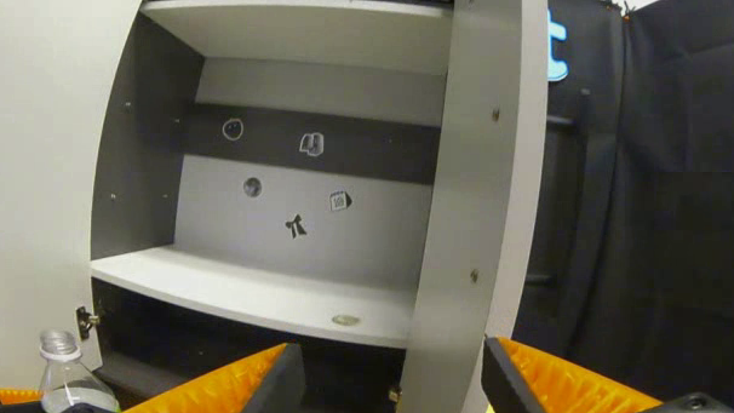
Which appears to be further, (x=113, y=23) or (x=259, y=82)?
(x=259, y=82)

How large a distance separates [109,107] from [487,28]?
1.664 ft

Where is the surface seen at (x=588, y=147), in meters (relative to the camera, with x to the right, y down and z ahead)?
(0.636, -0.182, 0.974)

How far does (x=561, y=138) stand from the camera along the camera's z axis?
97.6 centimetres

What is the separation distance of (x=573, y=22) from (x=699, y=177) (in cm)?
68.1

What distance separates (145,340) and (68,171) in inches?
18.96

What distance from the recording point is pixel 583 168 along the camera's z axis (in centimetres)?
97.9

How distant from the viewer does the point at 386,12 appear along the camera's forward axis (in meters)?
0.436

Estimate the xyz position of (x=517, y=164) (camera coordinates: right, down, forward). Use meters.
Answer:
(0.068, -0.021, 0.163)

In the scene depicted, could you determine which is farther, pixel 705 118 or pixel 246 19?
pixel 705 118

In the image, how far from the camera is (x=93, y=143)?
0.437m

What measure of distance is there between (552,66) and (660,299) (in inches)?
31.68

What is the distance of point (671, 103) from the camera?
31.78 inches

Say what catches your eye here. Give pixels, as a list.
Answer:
- bottle [68,380]

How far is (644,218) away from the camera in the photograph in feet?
2.858

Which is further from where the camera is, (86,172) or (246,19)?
(246,19)

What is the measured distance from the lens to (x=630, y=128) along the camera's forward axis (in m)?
0.936

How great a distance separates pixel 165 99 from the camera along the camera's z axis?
1.948ft
